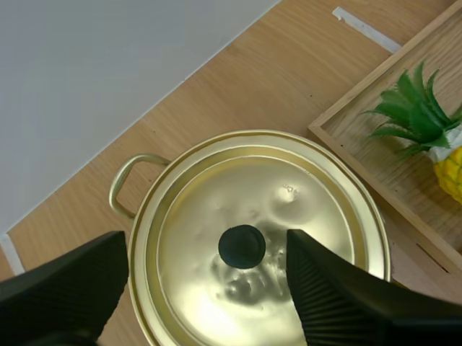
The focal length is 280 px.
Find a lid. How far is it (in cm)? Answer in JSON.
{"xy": [271, 182], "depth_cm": 19.6}
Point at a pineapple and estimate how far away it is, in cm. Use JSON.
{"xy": [417, 120], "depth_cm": 19.5}
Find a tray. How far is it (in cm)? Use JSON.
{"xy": [405, 187], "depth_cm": 23.3}
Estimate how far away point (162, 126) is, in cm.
31.2
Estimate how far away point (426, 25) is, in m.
0.280
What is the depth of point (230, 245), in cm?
15.9
